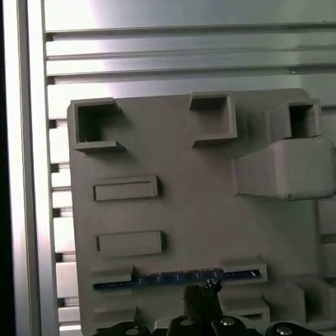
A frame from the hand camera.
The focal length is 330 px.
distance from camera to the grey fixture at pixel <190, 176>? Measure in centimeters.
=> The grey fixture at pixel <190, 176> sits about 28.5cm away.
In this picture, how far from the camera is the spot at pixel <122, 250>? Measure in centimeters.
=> Somewhere near 27.4cm.
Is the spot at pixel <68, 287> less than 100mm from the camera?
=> nope
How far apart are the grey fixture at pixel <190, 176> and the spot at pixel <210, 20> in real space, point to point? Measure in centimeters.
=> Around 14.5cm.
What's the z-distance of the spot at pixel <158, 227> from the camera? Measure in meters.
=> It's 0.283m away.
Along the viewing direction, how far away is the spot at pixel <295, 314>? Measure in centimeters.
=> It's about 25.7cm away.
